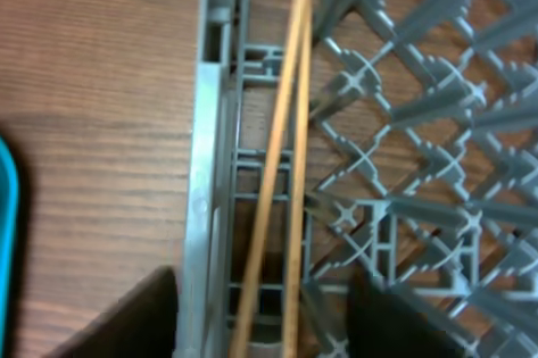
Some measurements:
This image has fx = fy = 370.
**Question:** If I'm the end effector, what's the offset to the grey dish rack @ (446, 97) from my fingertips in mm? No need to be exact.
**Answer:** right: 84, then up: 24, then forward: 92

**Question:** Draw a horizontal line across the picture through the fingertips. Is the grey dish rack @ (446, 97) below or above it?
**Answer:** above

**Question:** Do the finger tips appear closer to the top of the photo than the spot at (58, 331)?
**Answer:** yes

